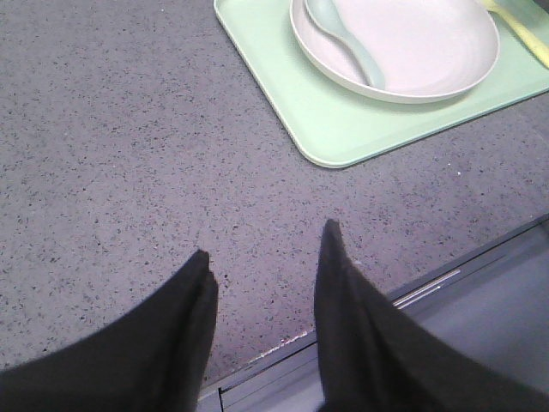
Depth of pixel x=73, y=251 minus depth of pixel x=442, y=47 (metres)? -0.158
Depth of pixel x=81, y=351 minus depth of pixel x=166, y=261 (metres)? -0.252
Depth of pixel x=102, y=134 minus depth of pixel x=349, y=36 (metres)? -0.078
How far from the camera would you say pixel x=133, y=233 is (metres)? 0.331
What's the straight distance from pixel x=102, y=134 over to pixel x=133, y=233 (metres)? 0.106
